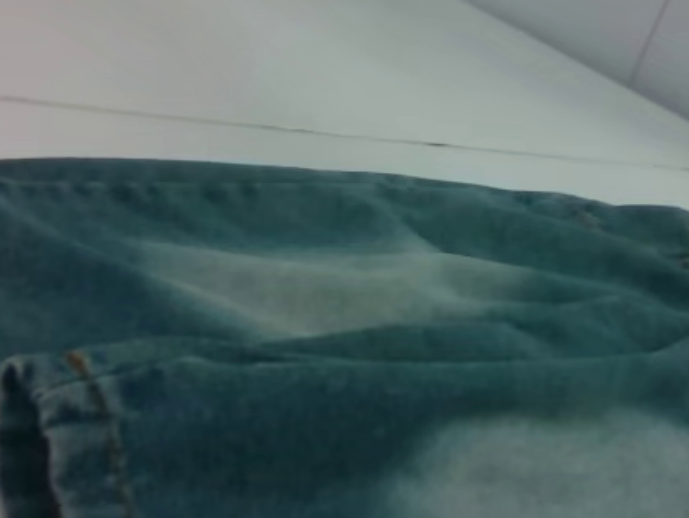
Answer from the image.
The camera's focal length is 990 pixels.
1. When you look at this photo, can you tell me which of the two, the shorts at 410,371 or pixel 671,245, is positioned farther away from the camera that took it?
Pixel 671,245.
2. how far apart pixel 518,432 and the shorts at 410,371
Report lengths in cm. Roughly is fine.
About 4 cm.
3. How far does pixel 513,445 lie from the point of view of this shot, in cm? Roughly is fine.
About 32 cm.
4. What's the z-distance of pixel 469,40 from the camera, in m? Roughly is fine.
About 1.10 m.
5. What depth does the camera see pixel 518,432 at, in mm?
About 327 mm.
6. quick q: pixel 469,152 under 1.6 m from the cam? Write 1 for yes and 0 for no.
1
